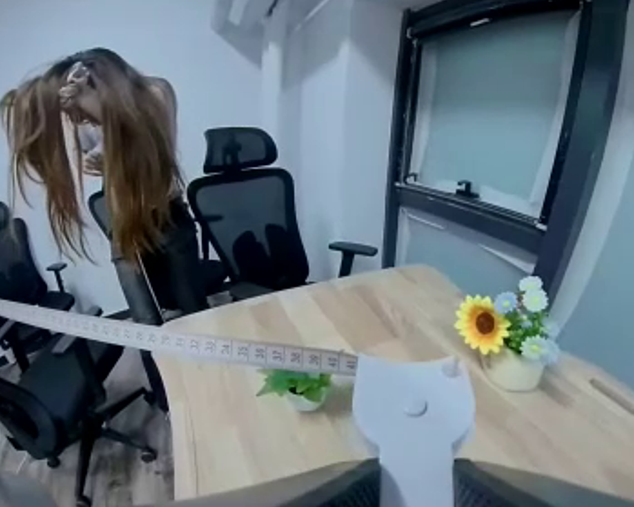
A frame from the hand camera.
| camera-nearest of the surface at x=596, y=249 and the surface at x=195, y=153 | the surface at x=596, y=249 |
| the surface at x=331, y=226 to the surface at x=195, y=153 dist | 124.3 centimeters |
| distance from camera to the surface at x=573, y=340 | 61.5 centimeters |
